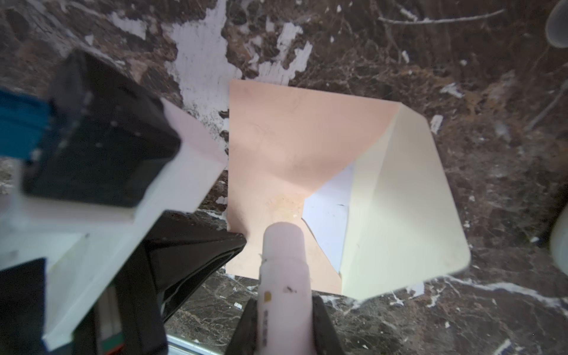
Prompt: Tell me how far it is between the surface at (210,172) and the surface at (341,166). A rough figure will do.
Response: 10 centimeters

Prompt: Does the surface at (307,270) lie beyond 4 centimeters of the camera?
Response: yep

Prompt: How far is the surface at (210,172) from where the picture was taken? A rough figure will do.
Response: 7 centimeters

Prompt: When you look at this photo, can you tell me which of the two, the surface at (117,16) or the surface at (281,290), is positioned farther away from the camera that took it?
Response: the surface at (117,16)

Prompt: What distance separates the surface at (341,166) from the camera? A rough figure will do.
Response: 14 centimeters

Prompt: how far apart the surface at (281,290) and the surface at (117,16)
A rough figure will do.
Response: 18 centimeters

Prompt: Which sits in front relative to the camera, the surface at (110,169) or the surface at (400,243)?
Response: the surface at (110,169)

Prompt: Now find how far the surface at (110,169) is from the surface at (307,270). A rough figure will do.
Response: 8 centimeters

